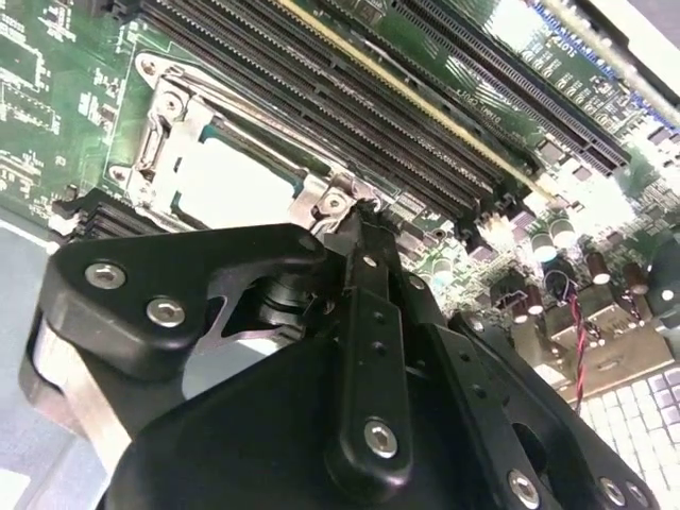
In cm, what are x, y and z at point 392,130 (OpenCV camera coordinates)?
(1.9, -4.2, 14.5)

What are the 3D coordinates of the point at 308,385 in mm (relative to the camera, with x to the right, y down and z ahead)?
(-5, 23, 74)

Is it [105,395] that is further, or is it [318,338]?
[318,338]

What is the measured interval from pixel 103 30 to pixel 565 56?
14.9 cm

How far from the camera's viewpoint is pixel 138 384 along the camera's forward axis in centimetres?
6.8

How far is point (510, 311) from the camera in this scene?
7.74 inches

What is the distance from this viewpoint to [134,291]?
0.232ft

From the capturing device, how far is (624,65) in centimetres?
6.1

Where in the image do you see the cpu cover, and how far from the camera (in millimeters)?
(159, 126), 157 millimeters

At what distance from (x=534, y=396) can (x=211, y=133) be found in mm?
132

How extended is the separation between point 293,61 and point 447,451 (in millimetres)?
119

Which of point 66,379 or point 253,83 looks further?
point 253,83

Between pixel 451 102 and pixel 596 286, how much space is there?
10.2 centimetres

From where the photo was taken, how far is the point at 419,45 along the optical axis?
12.8 cm

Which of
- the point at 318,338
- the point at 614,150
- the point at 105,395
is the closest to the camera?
the point at 105,395

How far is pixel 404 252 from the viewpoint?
179mm

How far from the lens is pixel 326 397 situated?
7.3 centimetres

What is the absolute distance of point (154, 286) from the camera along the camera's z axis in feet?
0.242
